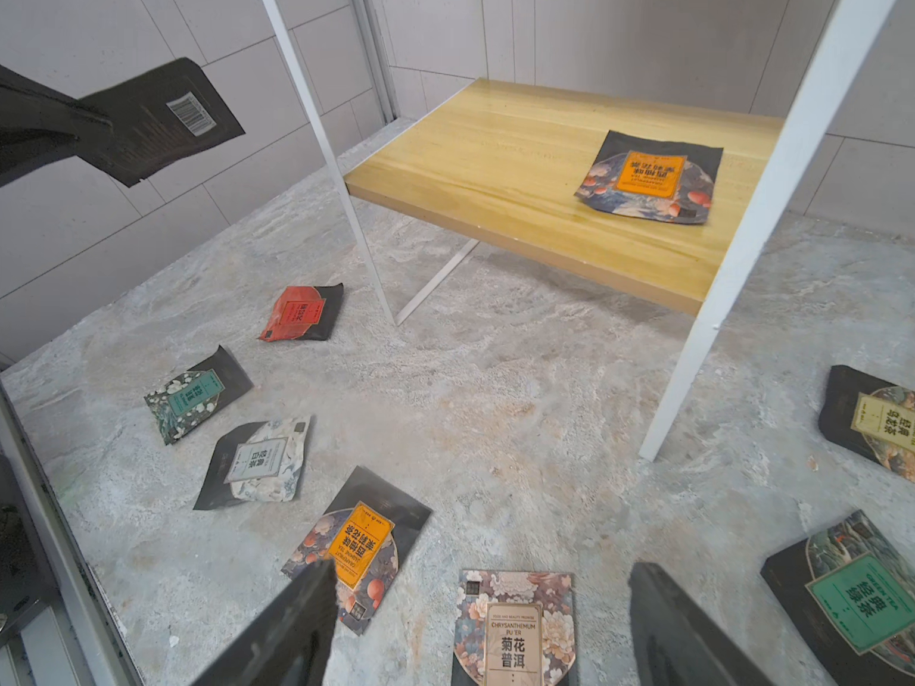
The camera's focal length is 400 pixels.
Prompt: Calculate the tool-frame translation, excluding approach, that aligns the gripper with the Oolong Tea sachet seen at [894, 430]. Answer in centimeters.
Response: 31.7 to the right, 10.1 down

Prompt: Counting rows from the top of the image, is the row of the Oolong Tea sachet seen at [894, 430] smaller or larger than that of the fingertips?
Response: smaller

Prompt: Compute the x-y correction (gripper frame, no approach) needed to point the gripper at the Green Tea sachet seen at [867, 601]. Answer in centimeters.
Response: 23.9 to the right, 15.2 down

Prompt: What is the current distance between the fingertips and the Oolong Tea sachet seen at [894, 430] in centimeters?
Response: 38.3

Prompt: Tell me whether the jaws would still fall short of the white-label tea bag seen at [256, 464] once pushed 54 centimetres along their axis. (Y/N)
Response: N

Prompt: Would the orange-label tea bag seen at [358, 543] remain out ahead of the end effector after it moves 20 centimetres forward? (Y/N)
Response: N

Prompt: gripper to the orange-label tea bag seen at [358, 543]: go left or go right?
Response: left

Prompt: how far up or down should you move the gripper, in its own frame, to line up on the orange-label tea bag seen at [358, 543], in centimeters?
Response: 17.7 down

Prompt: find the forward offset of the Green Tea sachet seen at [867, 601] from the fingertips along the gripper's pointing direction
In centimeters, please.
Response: 9.6

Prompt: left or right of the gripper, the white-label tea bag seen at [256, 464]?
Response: left

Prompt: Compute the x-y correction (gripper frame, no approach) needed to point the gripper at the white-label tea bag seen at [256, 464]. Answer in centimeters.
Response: 20.6 to the left, 16.1 down

